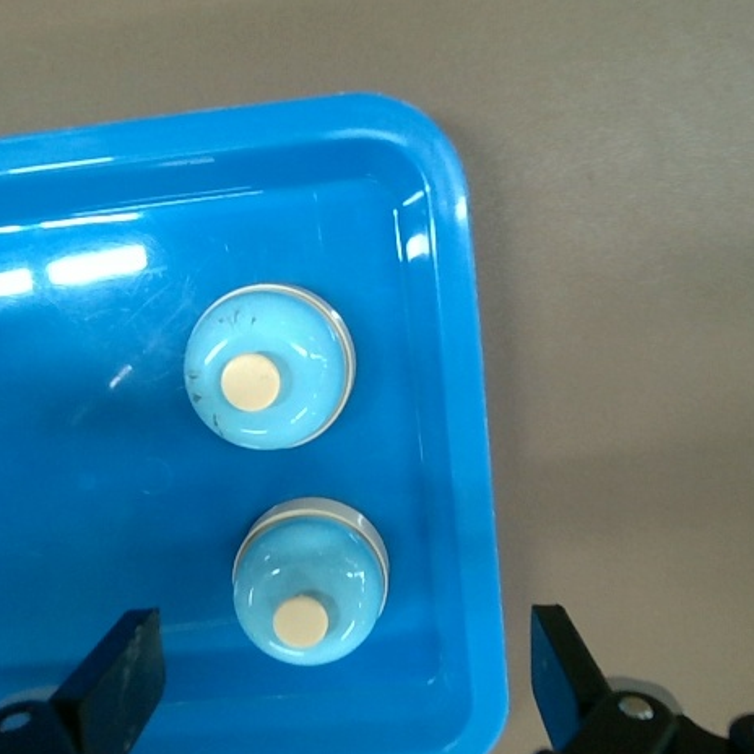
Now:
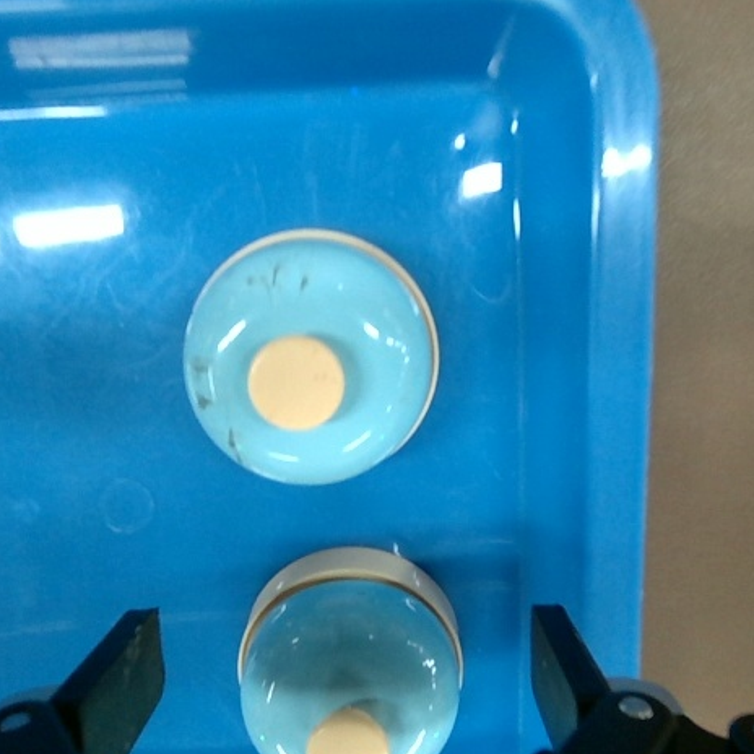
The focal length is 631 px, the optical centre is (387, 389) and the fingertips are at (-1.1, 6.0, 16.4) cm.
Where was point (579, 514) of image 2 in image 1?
[447, 462]
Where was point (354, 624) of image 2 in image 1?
[305, 544]
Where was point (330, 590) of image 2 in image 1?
[290, 523]
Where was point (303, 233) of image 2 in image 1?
[258, 286]
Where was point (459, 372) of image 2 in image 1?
[372, 370]
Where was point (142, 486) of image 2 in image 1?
[162, 461]
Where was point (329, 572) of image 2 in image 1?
[290, 512]
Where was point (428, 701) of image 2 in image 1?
[355, 592]
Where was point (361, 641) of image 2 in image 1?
[309, 554]
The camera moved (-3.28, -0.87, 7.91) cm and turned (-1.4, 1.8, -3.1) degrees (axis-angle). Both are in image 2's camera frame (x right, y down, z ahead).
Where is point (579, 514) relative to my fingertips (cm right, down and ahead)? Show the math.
Same point in image 1: (447, 462)
Lens distortion: small
Corrected for the turn = (447, 462) rotated by (1.4, -1.8, 3.1) degrees = (423, 449)
Parallax in x = 423 - 579 = -156 px
Pixels from centre = 423 - 387 = 36 px
Depth = (focal length * move right - pixels from centre * move ahead) / parallax = (631 * (-3.28) - 36 * 7.91) / (-156) = (-2069.68 - 284.76) / (-156) = -2354.44 / (-156) = 15.1 cm
Right of the camera = (x - centre x) * depth / focal length = (579 - 387) * 15.1 / 631 = 4.6 cm
Down from the camera = (y - centre y) * depth / focal length = (514 - 389) * 15.1 / 631 = 3.0 cm
Offset = (right, down, depth) - fingertips = (4.6, 3.0, 15.1) - (-1.1, 6.0, 16.4) = (5.7, -3.0, -1.3) cm
Would the fingertips close on that exact spot? no
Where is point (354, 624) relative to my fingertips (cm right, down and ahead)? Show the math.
Same point in image 1: (305, 544)
Lens distortion: small
Corrected for the turn = (305, 544) rotated by (1.4, -1.8, 3.1) degrees = (277, 523)
Parallax in y = 523 - 624 = -101 px
Pixels from centre = 523 - 389 = 134 px
Depth = (focal length * move down - pixels from centre * move ahead) / parallax = (631 * (-0.87) - 134 * 7.91) / (-101) = (-548.97 - 1059.94) / (-101) = -1608.91 / (-101) = 15.9 cm
Right of the camera = (x - centre x) * depth / focal length = (354 - 387) * 15.9 / 631 = -0.8 cm
Down from the camera = (y - centre y) * depth / focal length = (624 - 389) * 15.9 / 631 = 5.9 cm
Offset = (right, down, depth) - fingertips = (-0.8, 5.9, 15.9) - (-1.1, 6.0, 16.4) = (0.3, -0.1, -0.5) cm
Would the fingertips close on that exact spot? yes
